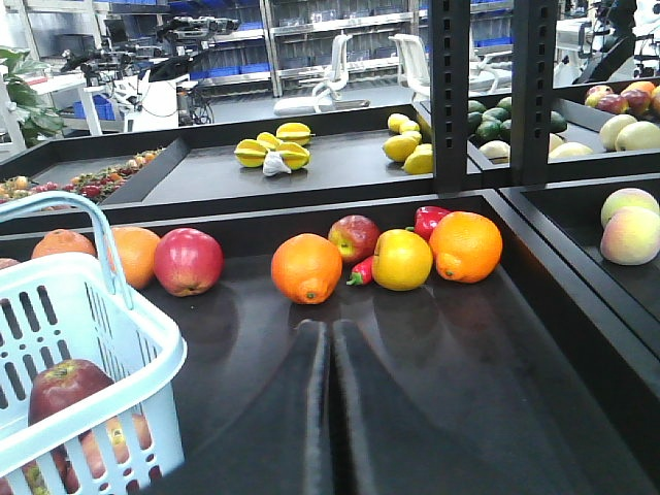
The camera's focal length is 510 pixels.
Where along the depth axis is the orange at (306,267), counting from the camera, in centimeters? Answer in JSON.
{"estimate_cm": 64.3}
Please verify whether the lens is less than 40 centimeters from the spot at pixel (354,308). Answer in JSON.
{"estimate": false}
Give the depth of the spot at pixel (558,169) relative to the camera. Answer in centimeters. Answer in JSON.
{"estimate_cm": 86.5}
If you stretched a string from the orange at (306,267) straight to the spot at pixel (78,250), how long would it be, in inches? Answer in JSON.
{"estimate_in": 14.2}
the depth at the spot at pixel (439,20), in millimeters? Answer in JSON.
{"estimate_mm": 725}
